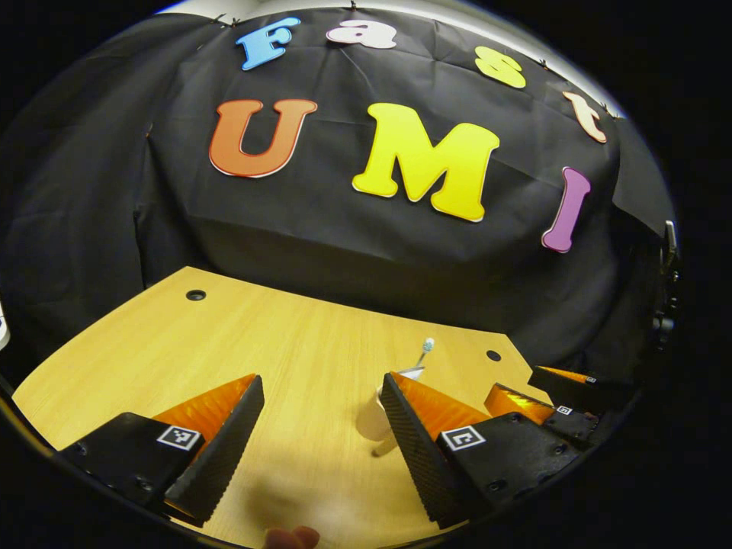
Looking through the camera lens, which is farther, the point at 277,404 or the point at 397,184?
the point at 397,184

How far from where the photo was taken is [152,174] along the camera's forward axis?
0.438 metres

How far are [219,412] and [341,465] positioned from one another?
0.278 meters

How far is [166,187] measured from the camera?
18.56 inches

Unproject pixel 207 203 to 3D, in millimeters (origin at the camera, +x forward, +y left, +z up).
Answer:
(526, 416, 224)

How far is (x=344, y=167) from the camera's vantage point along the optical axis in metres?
0.539

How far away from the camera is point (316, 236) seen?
1.946 feet

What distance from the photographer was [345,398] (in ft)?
1.204

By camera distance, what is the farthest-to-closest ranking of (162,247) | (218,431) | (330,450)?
(162,247), (330,450), (218,431)

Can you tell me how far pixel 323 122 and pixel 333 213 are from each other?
10.90 inches

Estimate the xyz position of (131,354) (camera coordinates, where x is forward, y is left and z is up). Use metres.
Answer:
(0.250, 0.397, -0.158)

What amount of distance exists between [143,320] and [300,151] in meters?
0.570

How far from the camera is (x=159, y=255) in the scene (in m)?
0.548

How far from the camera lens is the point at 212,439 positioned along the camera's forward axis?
0.196 feet

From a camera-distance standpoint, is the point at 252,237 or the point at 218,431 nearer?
the point at 218,431

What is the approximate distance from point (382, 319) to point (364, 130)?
564 mm

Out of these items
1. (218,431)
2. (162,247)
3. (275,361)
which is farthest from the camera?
(162,247)

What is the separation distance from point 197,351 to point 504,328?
35.42 inches

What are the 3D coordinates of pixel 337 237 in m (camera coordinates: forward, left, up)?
(0.599, 0.070, 0.105)

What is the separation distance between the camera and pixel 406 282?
26.09 inches

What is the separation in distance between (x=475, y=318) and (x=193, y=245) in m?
0.909

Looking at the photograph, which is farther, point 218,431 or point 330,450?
point 330,450

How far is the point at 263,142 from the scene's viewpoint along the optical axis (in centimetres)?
49.5
